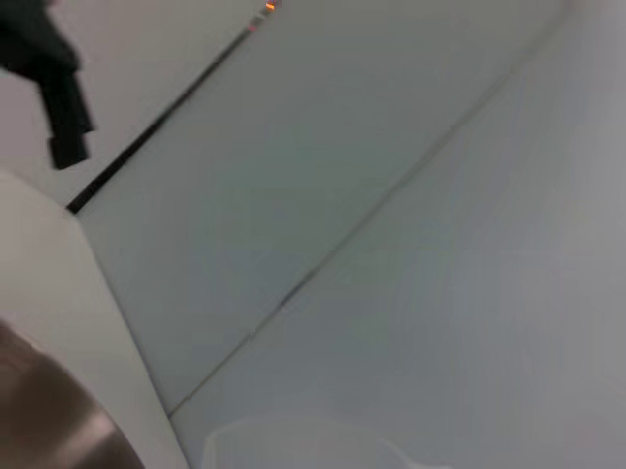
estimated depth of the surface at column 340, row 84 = 27 inches
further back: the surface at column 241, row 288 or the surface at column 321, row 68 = the surface at column 321, row 68
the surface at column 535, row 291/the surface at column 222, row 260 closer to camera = the surface at column 535, row 291
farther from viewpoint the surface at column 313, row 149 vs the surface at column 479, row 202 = the surface at column 313, row 149
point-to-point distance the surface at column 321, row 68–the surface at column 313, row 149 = 5 inches
